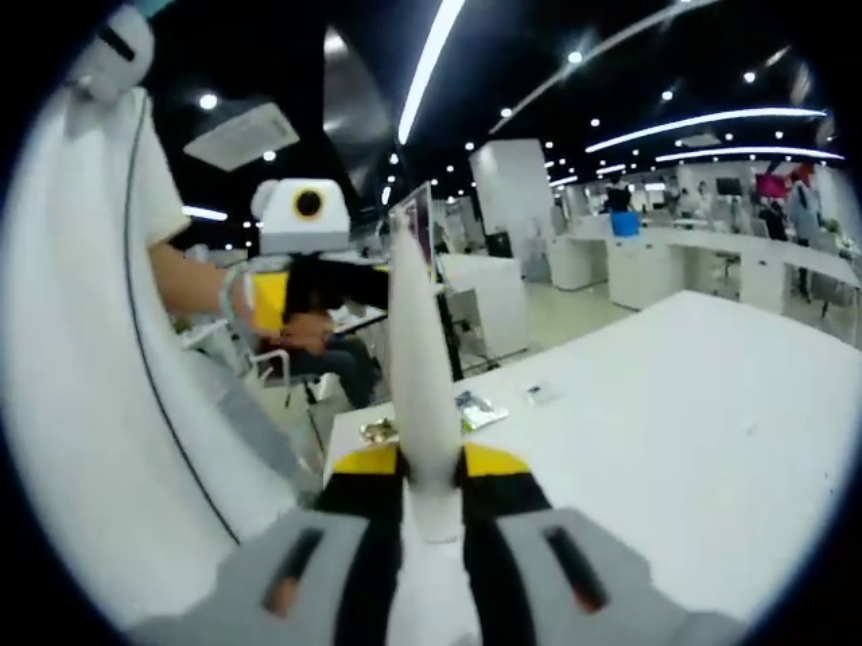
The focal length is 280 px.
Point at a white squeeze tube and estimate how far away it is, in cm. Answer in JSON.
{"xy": [426, 411], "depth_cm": 8.7}
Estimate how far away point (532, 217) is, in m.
4.202
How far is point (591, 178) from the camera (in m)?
4.833
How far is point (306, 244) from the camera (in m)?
0.208
